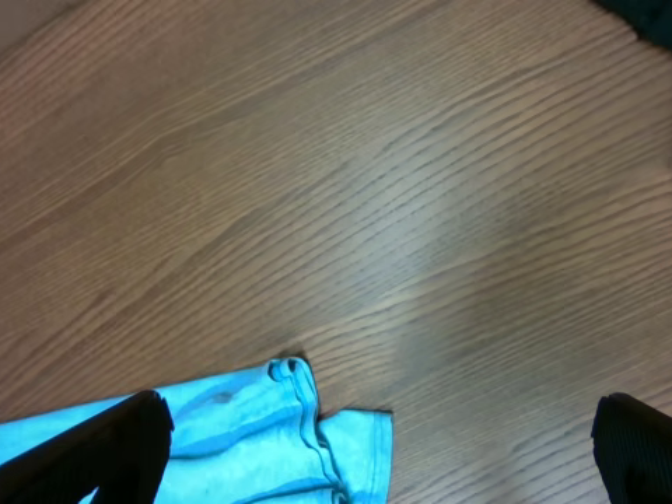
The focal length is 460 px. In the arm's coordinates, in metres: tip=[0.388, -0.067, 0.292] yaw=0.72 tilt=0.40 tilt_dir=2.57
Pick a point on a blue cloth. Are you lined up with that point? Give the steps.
Blue cloth: at (255, 454)
Where the gripper would land: (421, 274)
Offset right in the image ≈ -0.147 m
Offset up in the image ≈ -0.165 m
Image right, in the arm's axes = (cos(yaw), sin(yaw)) = (cos(0.72), sin(0.72)) = (0.752, 0.659)
Image up, in the arm's axes = (-sin(yaw), cos(yaw)) = (-0.659, 0.752)
Move = offset right × image right + offset up × image up = -0.147 × (0.752, 0.659) + (-0.165) × (-0.659, 0.752) = (-0.002, -0.221) m
New position = tip + move = (0.388, -0.067) + (-0.002, -0.221) = (0.386, -0.288) m
Distance to move = √((-0.002)² + (-0.221)²) = 0.221 m
Lined up (within 0.02 m)? 0.221 ≥ 0.02, so no
